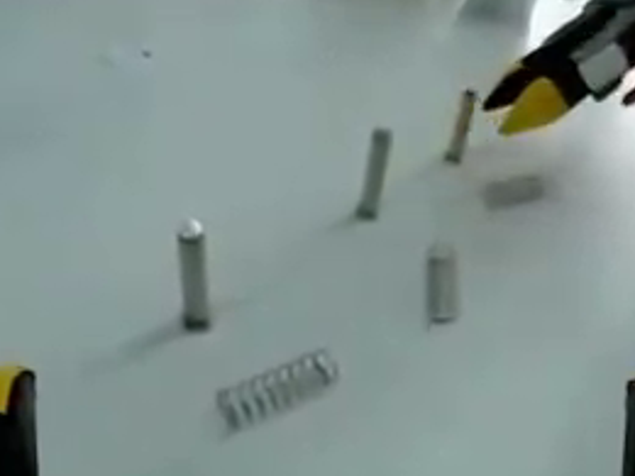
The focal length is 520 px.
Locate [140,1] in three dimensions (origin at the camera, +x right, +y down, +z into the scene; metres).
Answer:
(-0.274, -0.346, 0.690)

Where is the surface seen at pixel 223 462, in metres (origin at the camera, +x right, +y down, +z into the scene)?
(-0.038, 0.092, 0.194)

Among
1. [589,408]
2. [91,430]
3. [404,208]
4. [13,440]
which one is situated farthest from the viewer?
[404,208]

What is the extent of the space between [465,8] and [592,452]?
815 millimetres

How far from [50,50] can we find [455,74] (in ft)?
1.545

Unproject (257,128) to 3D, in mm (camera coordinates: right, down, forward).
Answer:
(-49, -87, 407)

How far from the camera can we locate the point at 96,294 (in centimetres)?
25.5

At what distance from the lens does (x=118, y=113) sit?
407 millimetres

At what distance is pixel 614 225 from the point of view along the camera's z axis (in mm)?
341

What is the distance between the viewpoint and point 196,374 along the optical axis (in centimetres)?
22.6

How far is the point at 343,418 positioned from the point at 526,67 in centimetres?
28.3

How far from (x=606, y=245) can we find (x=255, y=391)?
10.02 inches

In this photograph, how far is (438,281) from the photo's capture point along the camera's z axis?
285 mm

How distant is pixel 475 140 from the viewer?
0.426 meters

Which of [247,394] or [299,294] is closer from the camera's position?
[247,394]

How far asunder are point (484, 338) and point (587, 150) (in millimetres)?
274

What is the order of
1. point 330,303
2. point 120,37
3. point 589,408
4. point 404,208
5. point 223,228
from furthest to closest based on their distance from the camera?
point 120,37 > point 404,208 > point 223,228 > point 330,303 > point 589,408

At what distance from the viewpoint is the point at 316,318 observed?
0.855ft

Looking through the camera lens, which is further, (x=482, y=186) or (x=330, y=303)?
(x=482, y=186)

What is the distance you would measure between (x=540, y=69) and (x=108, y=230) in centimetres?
31.6

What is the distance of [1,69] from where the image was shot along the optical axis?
45.9 cm

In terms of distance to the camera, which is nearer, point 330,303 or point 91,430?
point 91,430

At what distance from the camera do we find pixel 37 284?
252mm
